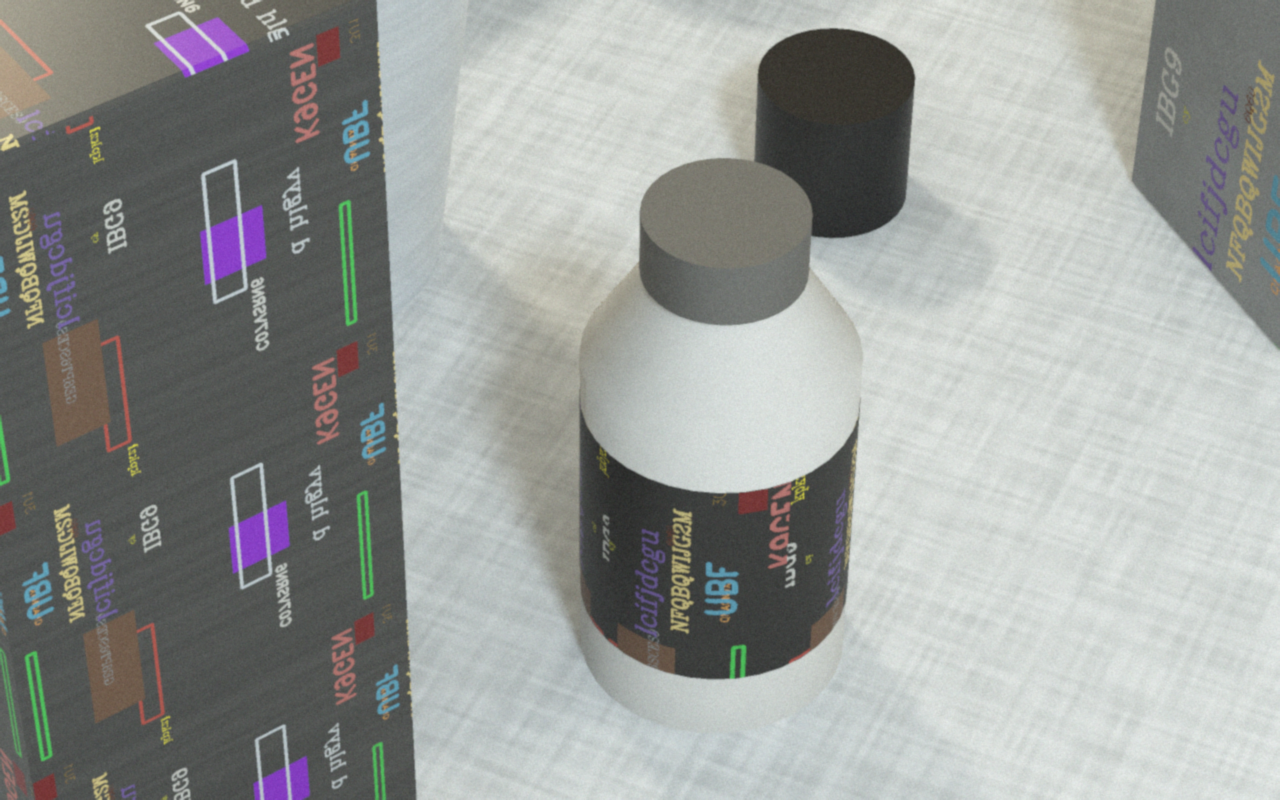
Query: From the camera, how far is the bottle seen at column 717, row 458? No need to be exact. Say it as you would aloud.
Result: twenty-five inches
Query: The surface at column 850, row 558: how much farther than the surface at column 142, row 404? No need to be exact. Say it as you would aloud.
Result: six inches
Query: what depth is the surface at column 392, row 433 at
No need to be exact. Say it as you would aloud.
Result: twenty-three inches
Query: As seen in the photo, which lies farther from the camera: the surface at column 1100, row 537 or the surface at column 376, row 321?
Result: the surface at column 1100, row 537
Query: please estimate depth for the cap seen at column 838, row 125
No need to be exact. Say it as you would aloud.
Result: thirty inches
